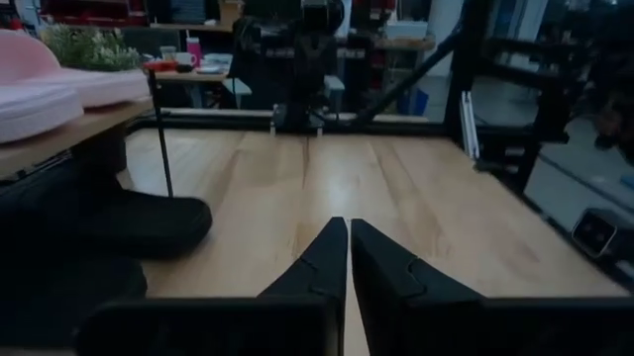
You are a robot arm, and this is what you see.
Guess how far pixel 453,223 is from the lens. 17.0 inches
Straight-line distance, pixel 325,238 to pixel 514,281? 13.1 inches
Which is nearer to the camera, would you say: pixel 473,20 or pixel 325,238? Pixel 325,238
Do you think pixel 514,281 or pixel 110,289 is closer to the camera? Pixel 110,289
Along the viewing direction, how far away is pixel 475,175? 22.6 inches
Say how far pixel 110,289 is from pixel 473,20. 30.2 inches
what depth is pixel 173,242 at 13.2 inches
Measure how far pixel 453,223 and pixel 173,242 are from each other. 13.6 inches
